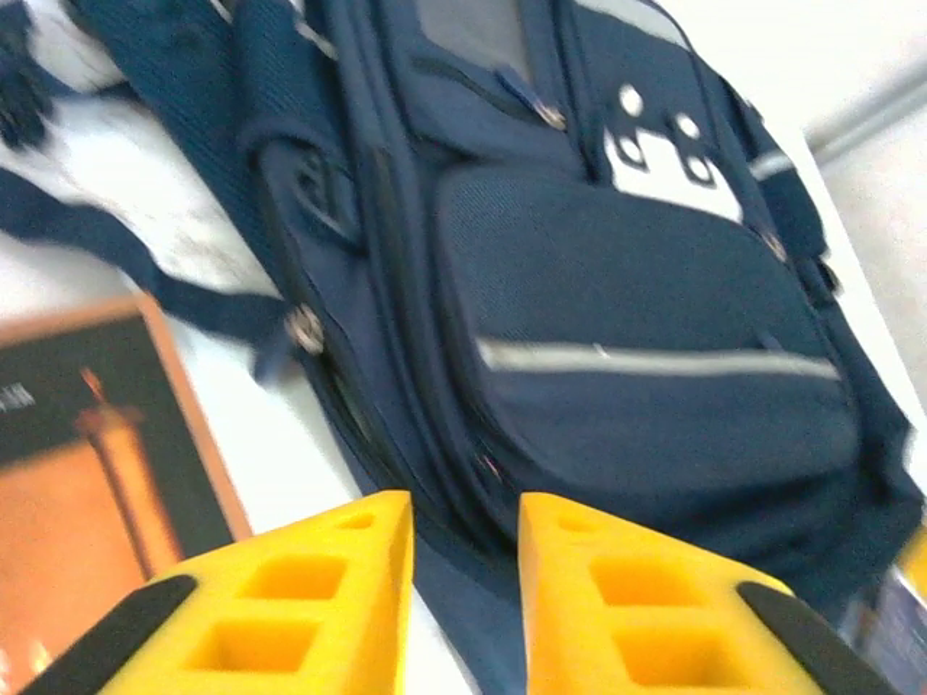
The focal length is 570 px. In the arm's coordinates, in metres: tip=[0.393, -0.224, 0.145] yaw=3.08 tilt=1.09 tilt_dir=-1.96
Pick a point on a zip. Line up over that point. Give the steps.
Zip: at (532, 109)
Going straight down, the gripper lands at: (328, 560)
Offset right in the picture ≈ 0.088 m
Offset up in the picture ≈ 0.234 m
Picture right, in the arm's axes = (cos(yaw), sin(yaw)) = (cos(3.08), sin(3.08)) = (-0.998, 0.062)
Picture up, in the arm's axes = (-sin(yaw), cos(yaw)) = (-0.062, -0.998)
Move = offset right × picture right + offset up × picture up = 0.088 × (-0.998, 0.062) + 0.234 × (-0.062, -0.998) = (-0.102, -0.228) m
Target = tip + move = (0.393, -0.224) + (-0.102, -0.228) = (0.291, -0.452) m
Distance to move = √((-0.102)² + (-0.228)²) = 0.250 m
Lined up already (within 0.02 m)? 0.250 ≥ 0.02, so no
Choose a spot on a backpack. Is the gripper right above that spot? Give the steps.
Backpack: at (539, 242)
Going straight down, the gripper lands at: (328, 560)
Offset right in the picture ≈ 0.080 m
Offset up in the picture ≈ 0.137 m
Picture right, in the arm's axes = (cos(yaw), sin(yaw)) = (cos(3.08), sin(3.08)) = (-0.998, 0.062)
Picture up, in the arm's axes = (-sin(yaw), cos(yaw)) = (-0.062, -0.998)
Move = offset right × picture right + offset up × picture up = 0.080 × (-0.998, 0.062) + 0.137 × (-0.062, -0.998) = (-0.088, -0.132) m
Target = tip + move = (0.393, -0.224) + (-0.088, -0.132) = (0.305, -0.356) m
Distance to move = √((-0.088)² + (-0.132)²) = 0.159 m
Lined up (within 0.02 m)? 0.159 ≥ 0.02, so no
